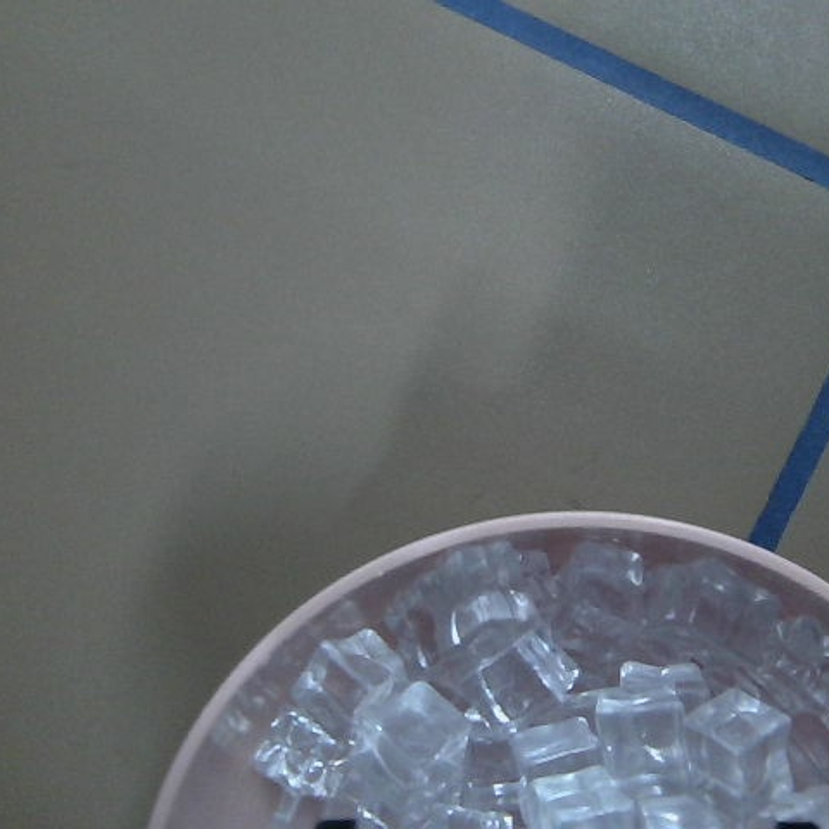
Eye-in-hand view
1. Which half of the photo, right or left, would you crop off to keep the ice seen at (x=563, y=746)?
left
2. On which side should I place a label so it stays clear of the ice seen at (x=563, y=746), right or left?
left
